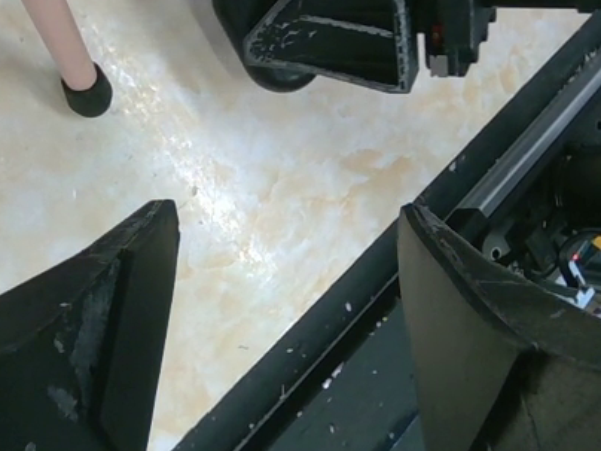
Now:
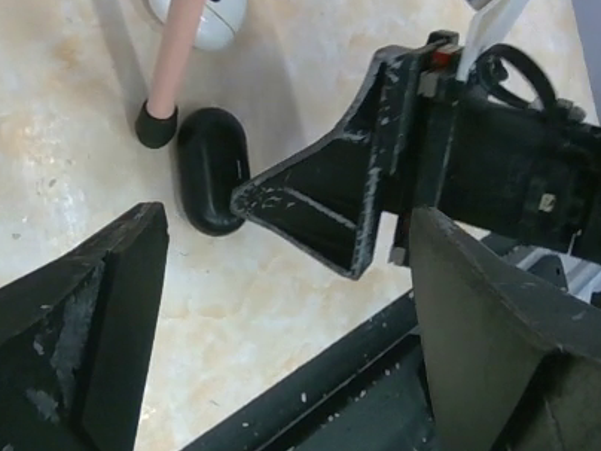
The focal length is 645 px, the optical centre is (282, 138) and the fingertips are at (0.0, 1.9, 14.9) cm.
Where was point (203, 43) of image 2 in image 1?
out of view
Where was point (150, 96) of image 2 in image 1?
[62, 71]
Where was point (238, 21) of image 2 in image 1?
out of view
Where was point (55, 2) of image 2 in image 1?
out of view
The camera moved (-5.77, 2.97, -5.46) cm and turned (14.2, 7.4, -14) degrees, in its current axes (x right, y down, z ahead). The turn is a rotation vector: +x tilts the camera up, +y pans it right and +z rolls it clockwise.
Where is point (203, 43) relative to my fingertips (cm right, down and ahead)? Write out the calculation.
Same point in image 1: out of view, so can't triangulate
Depth: about 34.0 cm
Right of the camera = (x - centre x) * depth / focal length = (203 - 282) * 34.0 / 645 = -4.2 cm
Down from the camera = (y - centre y) * depth / focal length = (43 - 138) * 34.0 / 645 = -5.0 cm
Offset = (right, down, depth) - fingertips = (-4.2, -5.0, 34.0) - (0.0, 1.9, 14.9) = (-4.2, -6.9, 19.1) cm
Between the fingers? no
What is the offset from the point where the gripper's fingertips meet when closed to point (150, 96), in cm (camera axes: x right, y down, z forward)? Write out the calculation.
Same point in image 1: (62, 71)
Lens distortion: small
Without the rotation = (62, 71) rotated by (-14.2, -7.4, 14) degrees = (-29, 166)
Parallax in x = -29 - 150 = -179 px
Pixels from centre = -29 - 282 = -311 px
Depth = (focal length * move right - pixels from centre * move ahead) / parallax = (645 * (-5.77) - (-311) * (-5.46)) / (-179) = (-3721.65 - 1698.06) / (-179) = -5419.71 / (-179) = 30.3 cm
Right of the camera = (x - centre x) * depth / focal length = (150 - 282) * 30.3 / 645 = -6.2 cm
Down from the camera = (y - centre y) * depth / focal length = (96 - 138) * 30.3 / 645 = -2.0 cm
Offset = (right, down, depth) - fingertips = (-6.2, -2.0, 30.3) - (0.0, 1.9, 14.9) = (-6.2, -3.9, 15.4) cm
Between the fingers? no
